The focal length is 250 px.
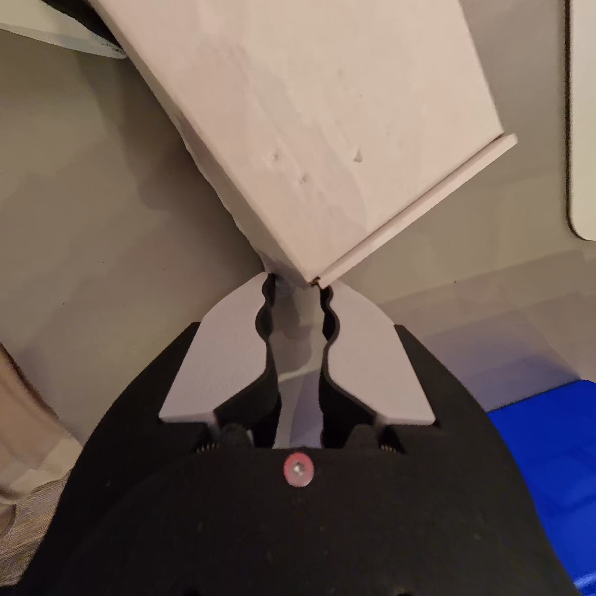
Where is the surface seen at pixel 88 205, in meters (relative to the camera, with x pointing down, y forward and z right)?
(-0.048, 0.131, -0.110)

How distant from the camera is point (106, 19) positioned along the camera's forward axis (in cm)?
8.2

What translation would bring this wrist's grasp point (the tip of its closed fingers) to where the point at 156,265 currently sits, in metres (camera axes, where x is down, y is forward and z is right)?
(-0.009, 0.001, -0.082)

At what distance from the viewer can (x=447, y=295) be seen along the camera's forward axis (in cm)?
18.2

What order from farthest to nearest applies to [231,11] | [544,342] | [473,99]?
1. [544,342]
2. [473,99]
3. [231,11]

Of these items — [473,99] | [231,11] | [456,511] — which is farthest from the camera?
[473,99]

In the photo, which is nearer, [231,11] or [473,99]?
[231,11]

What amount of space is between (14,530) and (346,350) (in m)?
0.77

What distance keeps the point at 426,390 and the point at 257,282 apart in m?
0.08

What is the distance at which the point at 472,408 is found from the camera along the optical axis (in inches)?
2.57

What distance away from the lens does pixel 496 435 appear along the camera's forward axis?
59 mm

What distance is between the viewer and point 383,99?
0.305ft

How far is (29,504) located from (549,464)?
451mm

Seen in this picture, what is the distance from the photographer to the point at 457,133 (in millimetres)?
101

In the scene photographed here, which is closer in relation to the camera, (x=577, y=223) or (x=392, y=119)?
(x=392, y=119)

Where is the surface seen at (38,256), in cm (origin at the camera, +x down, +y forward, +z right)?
(-2.2, 13.3, -13.8)

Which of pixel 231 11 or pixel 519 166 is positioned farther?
pixel 519 166

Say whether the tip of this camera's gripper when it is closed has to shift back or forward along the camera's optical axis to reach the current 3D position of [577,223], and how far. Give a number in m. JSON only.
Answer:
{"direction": "forward", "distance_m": 0.037}

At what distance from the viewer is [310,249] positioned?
0.10 m

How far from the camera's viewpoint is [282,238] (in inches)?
3.92

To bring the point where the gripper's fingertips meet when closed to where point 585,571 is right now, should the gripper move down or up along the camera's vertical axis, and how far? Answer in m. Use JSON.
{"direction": "down", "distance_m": 0.135}

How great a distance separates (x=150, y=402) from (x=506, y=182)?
0.23 metres

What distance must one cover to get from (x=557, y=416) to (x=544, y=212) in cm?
15.7

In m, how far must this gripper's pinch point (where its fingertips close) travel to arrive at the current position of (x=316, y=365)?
0.07

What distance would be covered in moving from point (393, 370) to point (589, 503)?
0.17 meters

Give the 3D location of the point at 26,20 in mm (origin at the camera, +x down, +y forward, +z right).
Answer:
(-100, 90, -97)

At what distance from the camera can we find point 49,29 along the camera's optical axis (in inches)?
3.70
